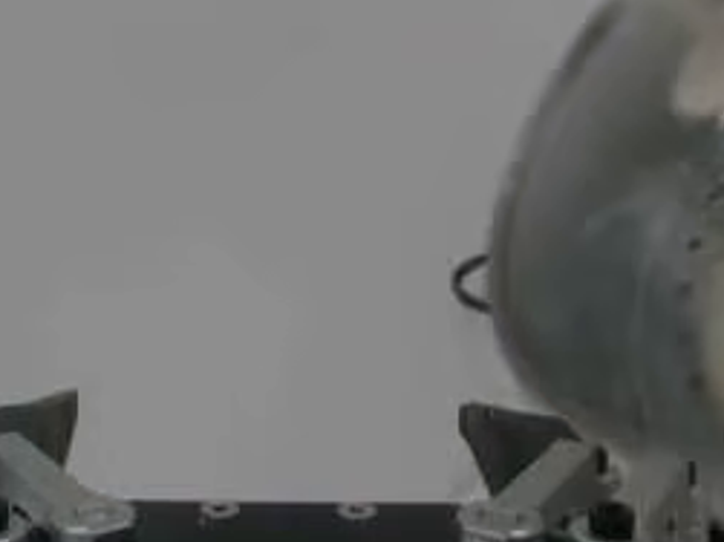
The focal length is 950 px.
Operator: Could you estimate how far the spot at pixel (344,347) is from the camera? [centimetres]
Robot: Measured from the camera, the spot at pixel (344,347) is 60.5 centimetres away.
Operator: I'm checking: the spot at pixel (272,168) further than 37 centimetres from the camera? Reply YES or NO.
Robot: YES
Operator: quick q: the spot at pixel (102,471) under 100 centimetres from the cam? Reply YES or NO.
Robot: YES
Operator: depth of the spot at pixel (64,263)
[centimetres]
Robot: The image puts the spot at pixel (64,263) at a depth of 54.2 centimetres.
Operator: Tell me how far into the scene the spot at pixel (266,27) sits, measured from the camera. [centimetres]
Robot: The estimated depth of the spot at pixel (266,27) from the camera is 52.3 centimetres.
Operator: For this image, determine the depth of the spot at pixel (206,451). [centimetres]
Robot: From where the picture was taken, the spot at pixel (206,451) is about 60.7 centimetres away.
